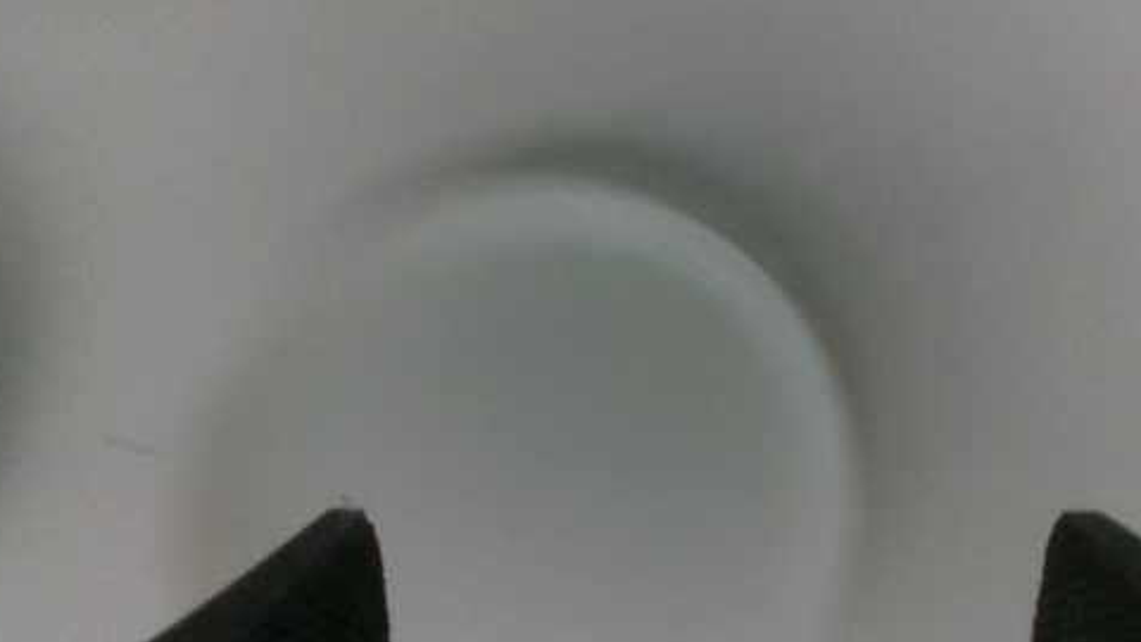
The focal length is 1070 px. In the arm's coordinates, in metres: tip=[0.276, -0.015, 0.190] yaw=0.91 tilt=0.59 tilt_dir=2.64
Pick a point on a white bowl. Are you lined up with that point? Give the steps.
White bowl: at (555, 429)
Spot straight below the gripper: (742, 585)
Gap right in the image ≈ -0.054 m
Gap up in the image ≈ 0.044 m
Image right, in the arm's axes = (cos(yaw), sin(yaw)) = (cos(0.91), sin(0.91)) = (0.614, 0.790)
Image up, in the arm's axes = (-sin(yaw), cos(yaw)) = (-0.790, 0.614)
Move = gap right × image right + gap up × image up = -0.054 × (0.614, 0.790) + 0.044 × (-0.790, 0.614) = (-0.068, -0.016) m
New position = tip + move = (0.276, -0.015) + (-0.068, -0.016) = (0.208, -0.031) m
Length of the move = √((-0.068)² + (-0.016)²) = 0.070 m
Lined up (within 0.02 m)? 0.070 ≥ 0.02, so no
